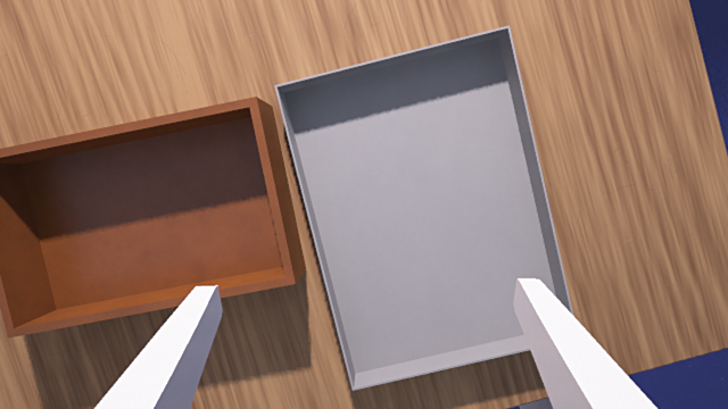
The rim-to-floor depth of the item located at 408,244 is 30 millimeters.
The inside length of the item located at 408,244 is 259 millimeters.
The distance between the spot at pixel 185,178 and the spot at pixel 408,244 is 204 millimeters.
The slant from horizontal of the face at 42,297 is 90°.
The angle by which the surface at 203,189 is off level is 0°.
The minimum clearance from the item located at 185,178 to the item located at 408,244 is 11 millimeters.
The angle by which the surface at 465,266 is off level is 0°.
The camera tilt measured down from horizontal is 86°.
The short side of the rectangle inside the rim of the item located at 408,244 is 190 millimeters.
